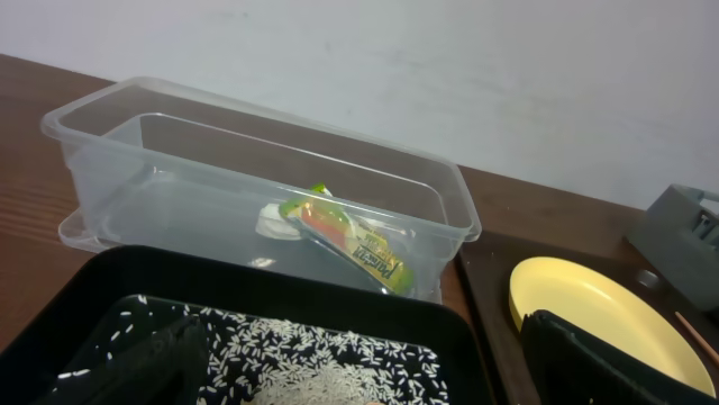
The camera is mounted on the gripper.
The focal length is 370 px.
How close are the fingertips to the plate at pixel (555, 286), distance-wise, in m? Digits only.
Answer: 0.382
